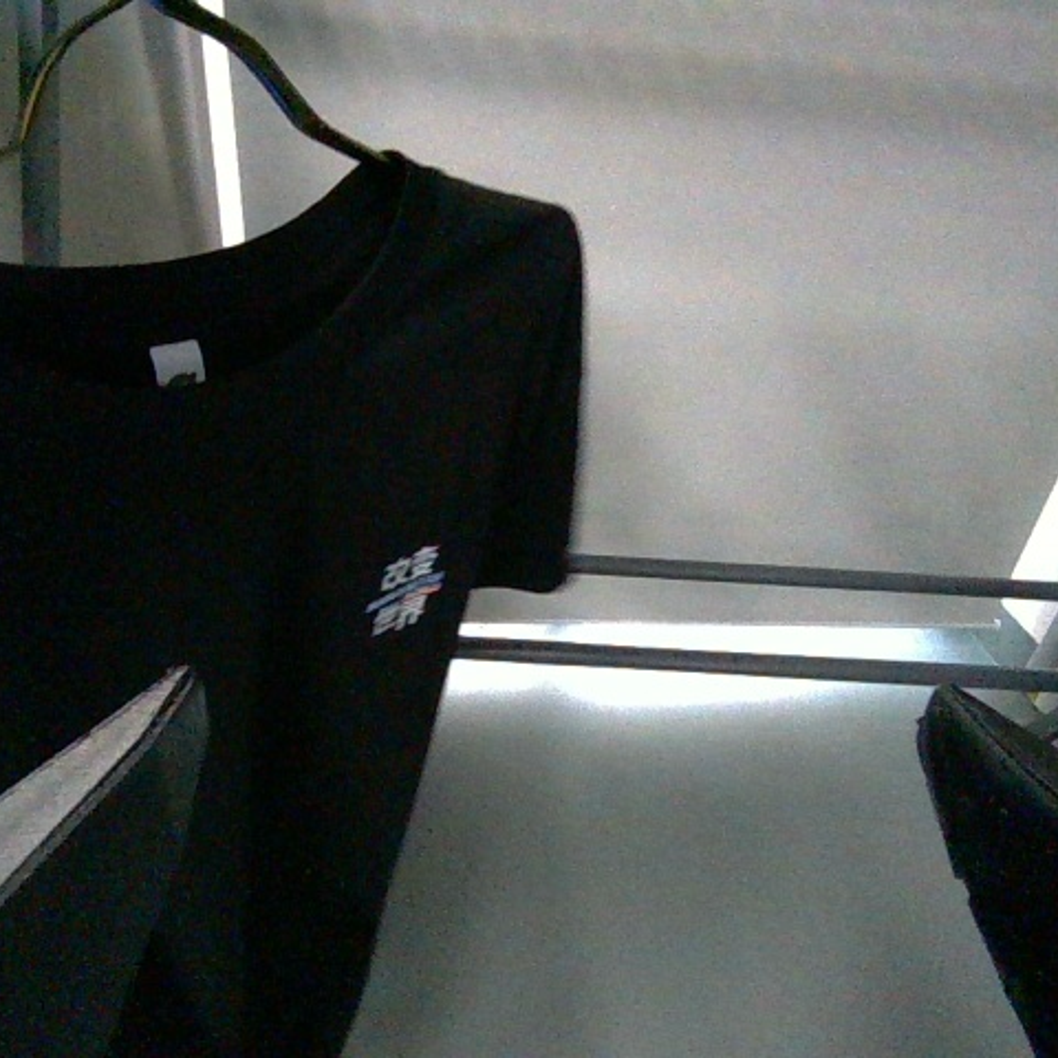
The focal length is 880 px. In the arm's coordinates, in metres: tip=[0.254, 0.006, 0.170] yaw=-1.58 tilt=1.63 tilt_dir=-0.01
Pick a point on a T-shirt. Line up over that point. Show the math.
T-shirt: pixel (252, 461)
Where the gripper would land: (552, 838)
Gap right in the picture ≈ -0.086 m
Gap up in the picture ≈ 0.201 m
Picture right, in the arm's axes = (cos(yaw), sin(yaw)) = (cos(-1.58), sin(-1.58)) = (-0.009, -1.000)
Picture up, in the arm's axes = (-sin(yaw), cos(yaw)) = (1.000, -0.009)
Move = gap right · picture right + gap up · picture up = -0.086 · (-0.009, -1.000) + 0.201 · (1.000, -0.009) = (0.202, 0.084) m
Target = tip + move = (0.254, 0.006) + (0.202, 0.084) = (0.456, 0.090) m
Length of the move = √(0.202² + 0.084²) = 0.219 m
Lined up before moving (within 0.02 m)? 0.219 ≥ 0.02, so no
